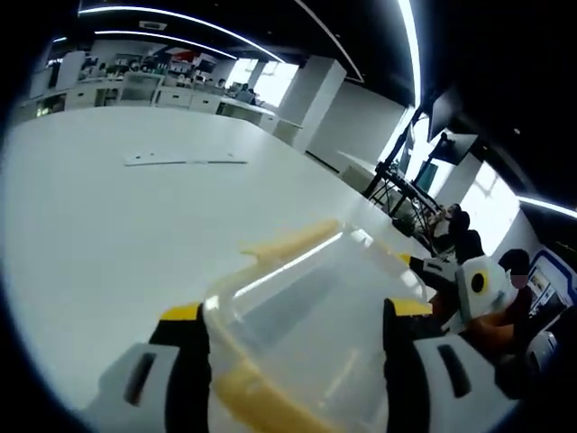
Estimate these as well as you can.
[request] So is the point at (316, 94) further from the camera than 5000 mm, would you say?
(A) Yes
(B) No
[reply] B
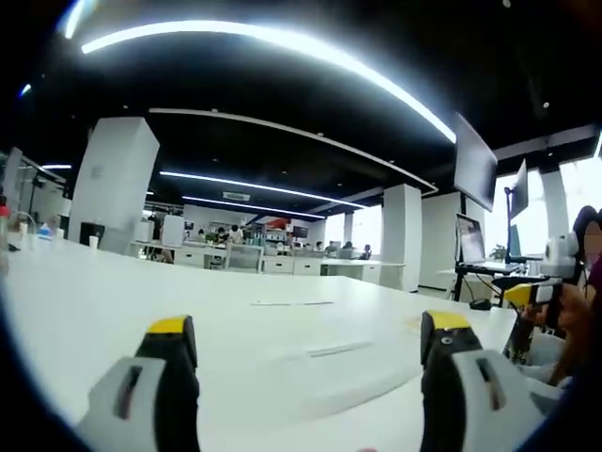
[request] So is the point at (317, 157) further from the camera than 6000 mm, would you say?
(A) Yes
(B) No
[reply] B
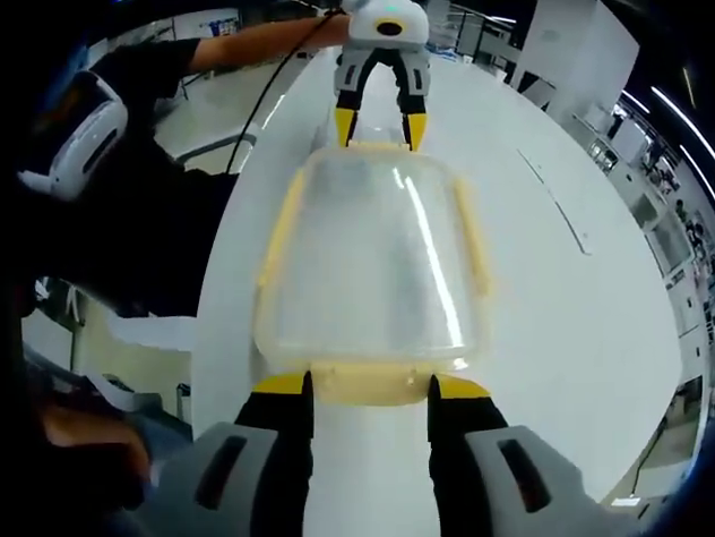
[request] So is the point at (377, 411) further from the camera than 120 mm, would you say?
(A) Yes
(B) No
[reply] A
